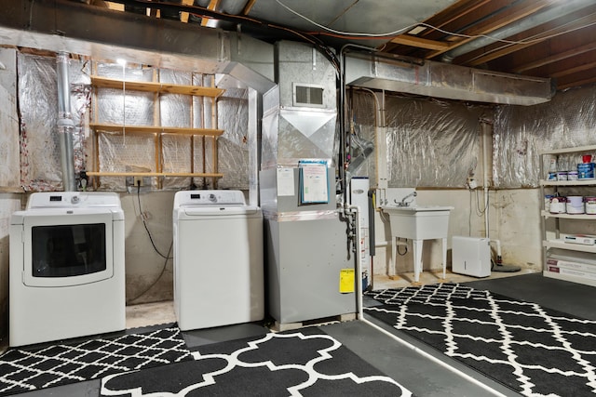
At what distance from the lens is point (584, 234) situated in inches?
176

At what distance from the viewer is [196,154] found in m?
3.93

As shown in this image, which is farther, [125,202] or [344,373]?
[125,202]

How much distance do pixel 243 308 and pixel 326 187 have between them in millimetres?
1205

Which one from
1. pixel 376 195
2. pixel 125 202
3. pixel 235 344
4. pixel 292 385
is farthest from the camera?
pixel 376 195

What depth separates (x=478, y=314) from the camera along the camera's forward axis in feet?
10.7

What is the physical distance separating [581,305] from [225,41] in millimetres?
3873

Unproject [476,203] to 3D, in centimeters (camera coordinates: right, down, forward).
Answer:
(255, 7, 544)

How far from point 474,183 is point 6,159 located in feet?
17.3

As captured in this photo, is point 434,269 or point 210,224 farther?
point 434,269

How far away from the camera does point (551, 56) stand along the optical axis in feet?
12.6

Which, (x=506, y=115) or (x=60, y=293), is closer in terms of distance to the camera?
(x=60, y=293)

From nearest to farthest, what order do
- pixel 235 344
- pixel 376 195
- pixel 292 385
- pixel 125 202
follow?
pixel 292 385
pixel 235 344
pixel 125 202
pixel 376 195

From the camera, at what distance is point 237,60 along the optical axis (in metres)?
2.91

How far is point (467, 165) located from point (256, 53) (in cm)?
368

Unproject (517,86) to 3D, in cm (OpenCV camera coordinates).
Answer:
(245, -125, 425)

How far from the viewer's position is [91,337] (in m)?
2.86

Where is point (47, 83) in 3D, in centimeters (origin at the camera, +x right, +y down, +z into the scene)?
(-222, -103, 338)

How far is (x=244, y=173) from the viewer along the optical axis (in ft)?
13.4

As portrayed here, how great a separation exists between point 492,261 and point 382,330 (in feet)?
10.2

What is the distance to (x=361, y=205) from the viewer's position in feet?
13.5

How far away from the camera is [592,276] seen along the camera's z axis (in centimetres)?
422

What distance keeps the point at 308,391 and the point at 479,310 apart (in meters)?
2.02
